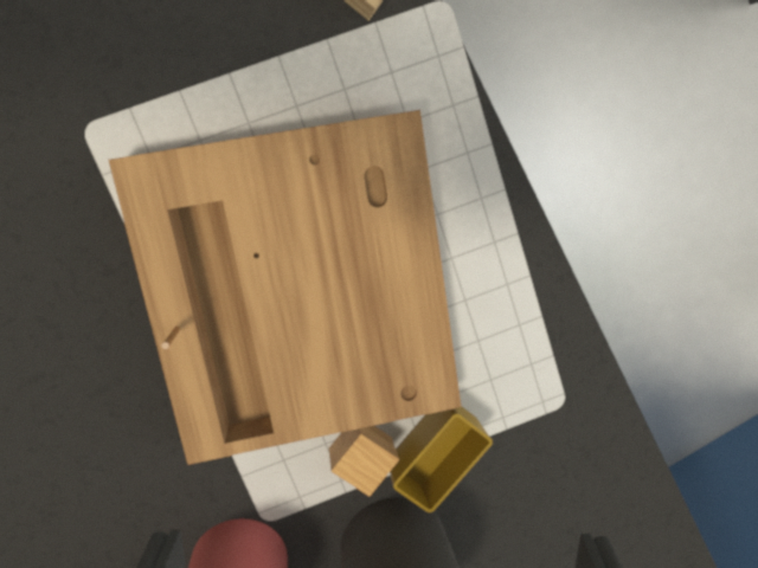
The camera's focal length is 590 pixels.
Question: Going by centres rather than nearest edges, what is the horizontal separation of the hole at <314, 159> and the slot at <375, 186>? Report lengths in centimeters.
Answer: about 4.4 centimeters

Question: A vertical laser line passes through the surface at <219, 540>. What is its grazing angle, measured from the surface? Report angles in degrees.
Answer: about 1 degree

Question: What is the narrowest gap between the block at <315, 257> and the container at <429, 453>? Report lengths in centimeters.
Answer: about 0.4 centimeters

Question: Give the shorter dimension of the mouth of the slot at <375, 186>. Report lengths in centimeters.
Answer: about 1.4 centimeters

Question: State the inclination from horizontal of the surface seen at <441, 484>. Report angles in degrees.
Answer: about 90 degrees

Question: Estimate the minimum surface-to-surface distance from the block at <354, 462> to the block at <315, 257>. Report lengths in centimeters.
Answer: about 0.5 centimeters

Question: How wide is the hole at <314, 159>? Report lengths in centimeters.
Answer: about 0.7 centimeters

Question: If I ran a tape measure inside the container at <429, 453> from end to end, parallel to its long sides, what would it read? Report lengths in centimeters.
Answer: about 7.0 centimeters

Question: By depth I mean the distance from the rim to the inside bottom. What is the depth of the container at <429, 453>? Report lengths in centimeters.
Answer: about 3.5 centimeters

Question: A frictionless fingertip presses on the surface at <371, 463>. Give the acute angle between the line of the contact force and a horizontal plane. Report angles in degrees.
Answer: about 90 degrees

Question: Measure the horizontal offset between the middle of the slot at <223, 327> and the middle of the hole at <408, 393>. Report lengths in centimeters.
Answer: about 13.9 centimeters

